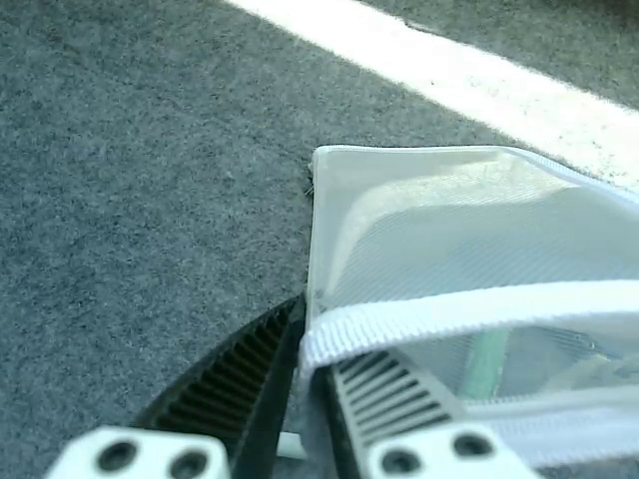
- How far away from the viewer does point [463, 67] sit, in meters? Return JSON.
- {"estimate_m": 0.310}
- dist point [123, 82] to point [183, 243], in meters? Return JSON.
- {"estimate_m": 0.130}
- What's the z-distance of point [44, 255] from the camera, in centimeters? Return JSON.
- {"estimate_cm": 28.3}
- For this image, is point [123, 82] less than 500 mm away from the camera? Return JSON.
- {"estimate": true}
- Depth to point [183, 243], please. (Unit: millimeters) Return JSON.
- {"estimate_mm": 281}
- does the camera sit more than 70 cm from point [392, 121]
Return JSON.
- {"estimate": false}
